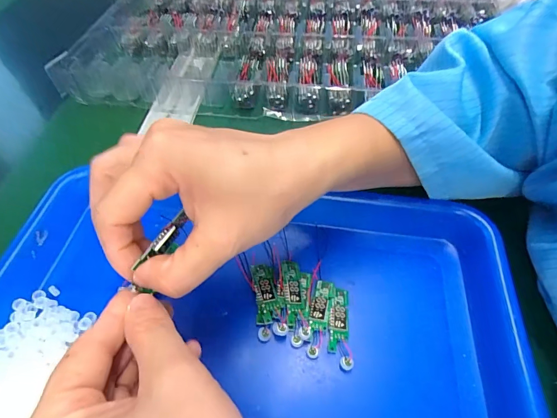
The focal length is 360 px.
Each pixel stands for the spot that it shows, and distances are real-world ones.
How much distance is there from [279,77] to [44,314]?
301 mm

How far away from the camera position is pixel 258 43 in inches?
16.39

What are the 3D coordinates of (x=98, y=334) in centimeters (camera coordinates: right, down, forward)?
(-7.4, 5.2, 14.6)

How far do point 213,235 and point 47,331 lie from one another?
0.144m

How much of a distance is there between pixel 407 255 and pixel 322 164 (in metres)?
0.124

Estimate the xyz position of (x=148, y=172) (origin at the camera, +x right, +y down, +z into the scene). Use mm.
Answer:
(-55, -15, 151)

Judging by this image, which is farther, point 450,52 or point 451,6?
point 451,6

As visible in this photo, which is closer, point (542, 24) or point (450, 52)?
point (542, 24)

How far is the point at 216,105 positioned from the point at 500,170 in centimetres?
26.4

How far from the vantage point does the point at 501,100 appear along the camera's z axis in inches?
9.04

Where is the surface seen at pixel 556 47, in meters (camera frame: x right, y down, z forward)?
(0.165, -0.096, 0.214)

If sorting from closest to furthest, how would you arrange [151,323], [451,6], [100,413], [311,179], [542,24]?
[100,413] < [151,323] < [311,179] < [542,24] < [451,6]

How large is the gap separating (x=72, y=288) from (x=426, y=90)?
10.88 inches

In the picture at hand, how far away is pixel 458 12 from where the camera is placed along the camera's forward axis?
1.464ft

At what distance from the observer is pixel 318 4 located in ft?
1.533

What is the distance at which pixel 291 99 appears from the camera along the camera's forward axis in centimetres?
36.0

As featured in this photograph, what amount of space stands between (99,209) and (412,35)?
0.382 m

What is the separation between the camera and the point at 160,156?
15.1cm

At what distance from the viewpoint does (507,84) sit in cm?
22.6

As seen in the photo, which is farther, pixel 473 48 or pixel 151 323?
pixel 473 48

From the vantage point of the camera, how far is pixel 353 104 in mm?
354

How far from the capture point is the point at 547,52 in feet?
0.709

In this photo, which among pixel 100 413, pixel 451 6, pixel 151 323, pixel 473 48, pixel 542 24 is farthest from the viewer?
pixel 451 6
